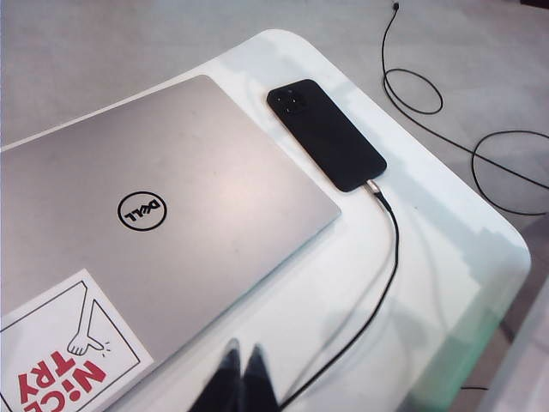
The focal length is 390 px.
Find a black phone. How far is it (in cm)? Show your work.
Position in the image: (341, 152)
Opposite edges: (283, 85), (366, 180)
Apparent size = √((366 - 283)² + (180 - 85)²) = 126 px
Physical size ≈ 16.2 cm
Distance = focal length × physical size / apparent size = 390 × 16.2 / 126 = 50.1 cm
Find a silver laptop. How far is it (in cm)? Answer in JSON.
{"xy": [165, 195], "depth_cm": 35.7}
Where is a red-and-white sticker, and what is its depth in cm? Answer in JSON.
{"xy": [71, 352], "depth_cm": 27.2}
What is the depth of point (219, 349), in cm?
31.8
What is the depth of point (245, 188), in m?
0.386
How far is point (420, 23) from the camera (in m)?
2.054
